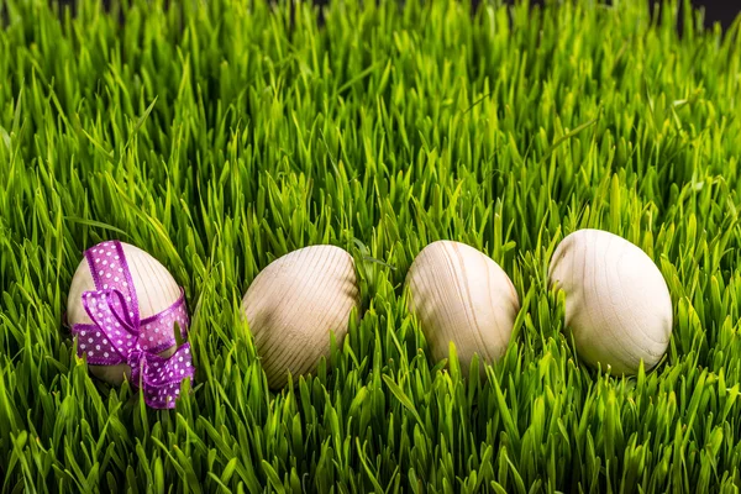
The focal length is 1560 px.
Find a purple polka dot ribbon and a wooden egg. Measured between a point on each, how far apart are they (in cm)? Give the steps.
Purple polka dot ribbon: pixel (131, 330), depth ≈ 61.9 cm
Wooden egg: pixel (300, 309), depth ≈ 61.9 cm
Gap across the image ≈ 6.8 cm
Depth gap = 61.9 - 61.9 = 0.0 cm
Distance = √(gap across the image² + depth gap²) = √(6.8² + 0.0²) = 6.8 cm
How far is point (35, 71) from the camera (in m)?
0.810
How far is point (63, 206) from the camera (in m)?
0.690
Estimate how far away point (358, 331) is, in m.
0.625
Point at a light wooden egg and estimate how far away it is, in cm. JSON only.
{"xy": [613, 300], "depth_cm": 61.8}
